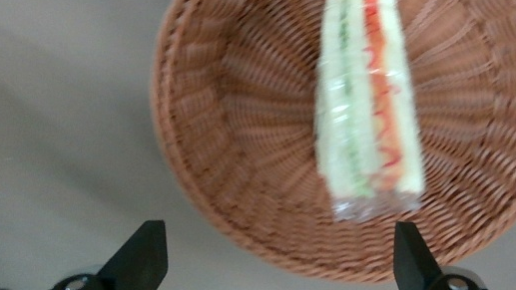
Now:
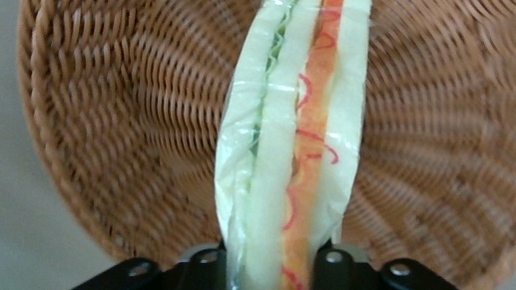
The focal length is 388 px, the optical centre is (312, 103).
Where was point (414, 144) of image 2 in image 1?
[443, 120]
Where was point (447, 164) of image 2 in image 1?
[472, 135]
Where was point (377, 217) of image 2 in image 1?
hidden
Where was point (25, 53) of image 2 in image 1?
[158, 77]
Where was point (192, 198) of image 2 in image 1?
[270, 183]
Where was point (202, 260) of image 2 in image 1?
on the gripper
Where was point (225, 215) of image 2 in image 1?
[344, 160]
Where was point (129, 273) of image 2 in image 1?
on the gripper
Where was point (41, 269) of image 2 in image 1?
hidden
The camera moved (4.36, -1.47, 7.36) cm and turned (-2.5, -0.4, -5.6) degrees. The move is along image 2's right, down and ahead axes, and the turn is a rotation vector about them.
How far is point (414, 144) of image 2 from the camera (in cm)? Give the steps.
In image 1: (443, 120)
Lens distortion: small
With the camera's turn undone = (443, 120) rotated by (2.5, 0.4, 5.6) degrees = (444, 116)
Disparity in x = 444 - 414 = 30 px
Pixels from centre = 444 - 312 = 132 px
Depth = (focal length * move right - pixels from centre * move ahead) / disparity = (388 * 4.36 - 132 * 7.36) / 30 = (1691.68 - 971.52) / 30 = 720.16 / 30 = 24.0 cm
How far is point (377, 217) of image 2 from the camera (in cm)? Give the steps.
In image 1: hidden, so can't triangulate
Estimated depth ~ 26.1 cm
